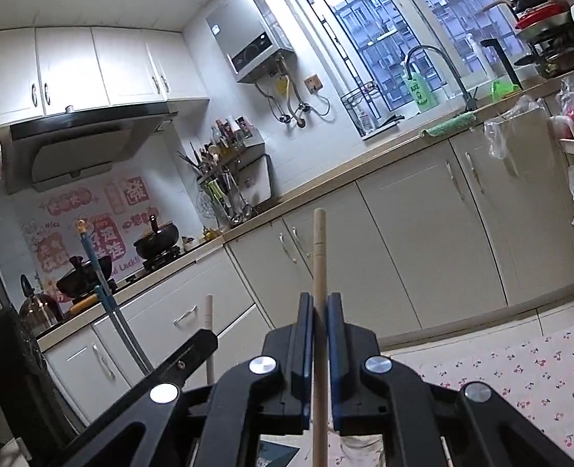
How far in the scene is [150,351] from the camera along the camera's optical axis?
1.093m

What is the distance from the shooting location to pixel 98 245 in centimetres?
155.6

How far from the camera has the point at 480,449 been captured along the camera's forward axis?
44 mm

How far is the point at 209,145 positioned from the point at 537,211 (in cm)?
186.7

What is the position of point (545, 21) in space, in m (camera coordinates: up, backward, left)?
(0.817, -0.689, -0.955)

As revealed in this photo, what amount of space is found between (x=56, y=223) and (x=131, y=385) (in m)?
0.986

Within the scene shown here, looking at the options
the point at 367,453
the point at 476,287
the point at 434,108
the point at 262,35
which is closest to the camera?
the point at 367,453

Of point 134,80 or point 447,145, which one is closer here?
point 447,145

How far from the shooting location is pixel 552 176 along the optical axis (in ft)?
2.202

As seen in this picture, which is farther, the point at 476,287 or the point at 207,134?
the point at 207,134

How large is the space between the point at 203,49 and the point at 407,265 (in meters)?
1.915

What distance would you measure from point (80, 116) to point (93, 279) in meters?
0.743

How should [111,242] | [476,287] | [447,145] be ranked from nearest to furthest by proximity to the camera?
[447,145] < [476,287] < [111,242]

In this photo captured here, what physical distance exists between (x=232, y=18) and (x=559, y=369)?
6.660 ft

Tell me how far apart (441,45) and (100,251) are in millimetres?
2146

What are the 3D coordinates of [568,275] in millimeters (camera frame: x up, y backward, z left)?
(-159, -788, -987)

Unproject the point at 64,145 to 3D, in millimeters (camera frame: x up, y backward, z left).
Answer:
(408, -1213, 1092)

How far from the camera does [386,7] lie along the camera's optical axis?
1379 millimetres

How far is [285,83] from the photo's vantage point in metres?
1.668

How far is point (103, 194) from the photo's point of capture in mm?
1658

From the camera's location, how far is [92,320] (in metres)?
0.961

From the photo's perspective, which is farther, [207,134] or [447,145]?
[207,134]

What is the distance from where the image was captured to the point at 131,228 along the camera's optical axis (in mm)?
1757
